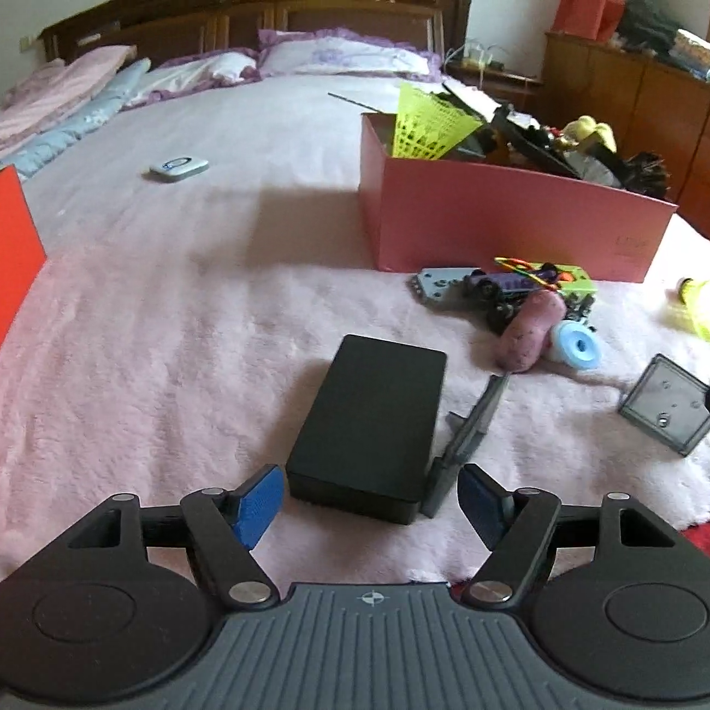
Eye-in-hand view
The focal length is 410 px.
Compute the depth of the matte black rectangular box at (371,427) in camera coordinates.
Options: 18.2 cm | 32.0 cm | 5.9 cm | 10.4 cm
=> 18.2 cm
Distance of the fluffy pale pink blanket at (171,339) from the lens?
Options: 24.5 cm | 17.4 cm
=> 24.5 cm
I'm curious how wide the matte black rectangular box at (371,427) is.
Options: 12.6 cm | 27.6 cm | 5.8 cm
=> 5.8 cm
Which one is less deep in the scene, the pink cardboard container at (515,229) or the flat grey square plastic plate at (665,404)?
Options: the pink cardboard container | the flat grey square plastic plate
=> the flat grey square plastic plate
